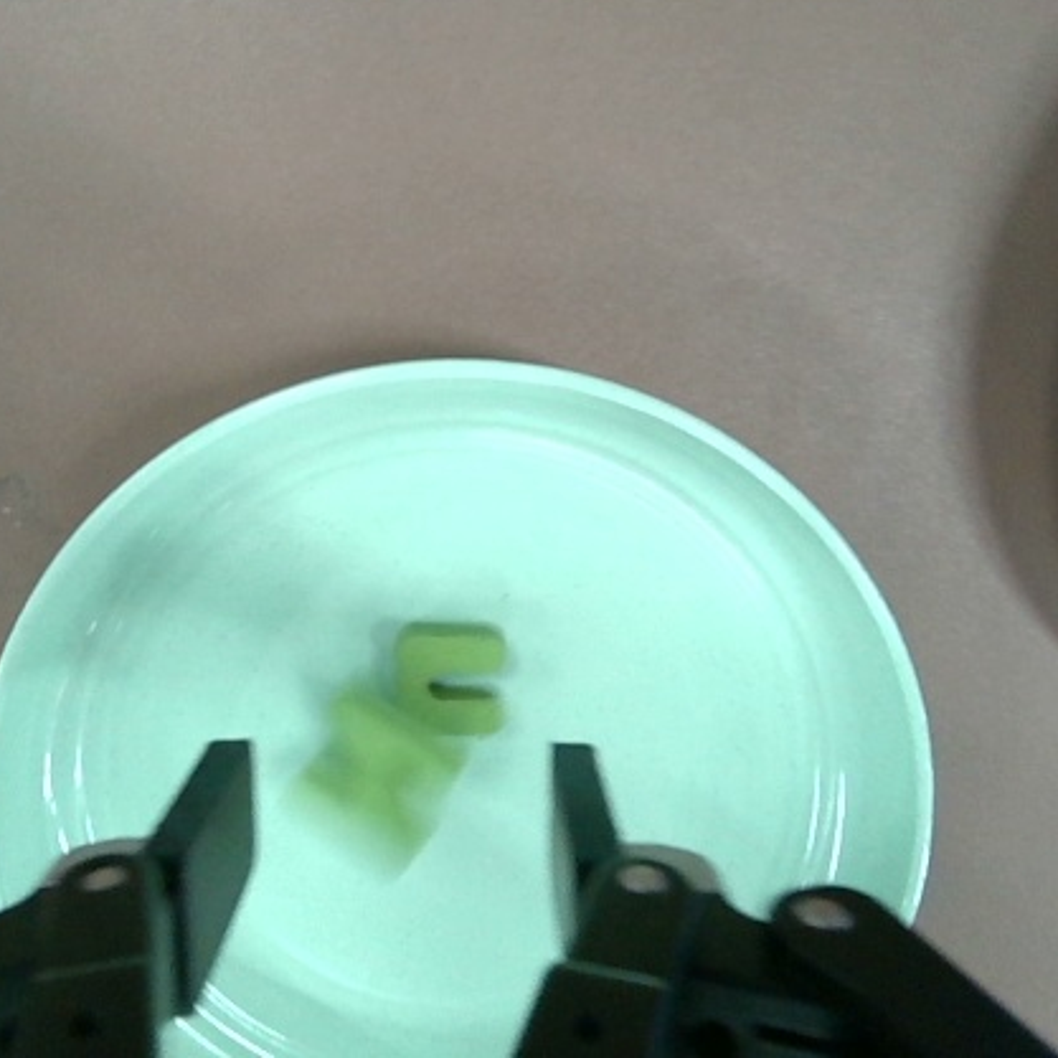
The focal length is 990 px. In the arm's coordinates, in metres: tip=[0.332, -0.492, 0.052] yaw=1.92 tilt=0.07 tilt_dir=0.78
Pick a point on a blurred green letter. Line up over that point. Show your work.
Blurred green letter: pixel (376, 770)
Going straight down, the gripper lands at: (404, 721)
Offset right in the picture ~ -0.006 m
Offset up in the picture ~ -0.012 m
Picture right, in the arm's axes = (cos(yaw), sin(yaw)) = (cos(1.92), sin(1.92)) = (-0.342, 0.940)
Picture up, in the arm's axes = (-sin(yaw), cos(yaw)) = (-0.940, -0.342)
Move = offset right * picture right + offset up * picture up = -0.006 * (-0.342, 0.940) + (-0.012) * (-0.940, -0.342) = (0.013, -0.002) m
Target = tip + move = (0.332, -0.492) + (0.013, -0.002) = (0.345, -0.494) m
Distance to move = sqrt(0.013**2 + (-0.002)**2) = 0.013 m
Already lined up (within 0.02 m)? 0.013 < 0.02, so yes
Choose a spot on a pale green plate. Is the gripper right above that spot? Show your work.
Pale green plate: pixel (731, 574)
Going straight down, the gripper lands at: (404, 721)
Offset right in the picture ~ 0.069 m
Offset up in the picture ~ 0.030 m
Picture right, in the arm's axes = (cos(yaw), sin(yaw)) = (cos(1.92), sin(1.92)) = (-0.342, 0.940)
Picture up, in the arm's axes = (-sin(yaw), cos(yaw)) = (-0.940, -0.342)
Move = offset right * picture right + offset up * picture up = 0.069 * (-0.342, 0.940) + 0.030 * (-0.940, -0.342) = (-0.052, 0.055) m
Target = tip + move = (0.332, -0.492) + (-0.052, 0.055) = (0.280, -0.437) m
Distance to move = sqrt((-0.052)**2 + 0.055**2) = 0.076 m
Lined up (within 0.02 m)? 0.076 >= 0.02, so no
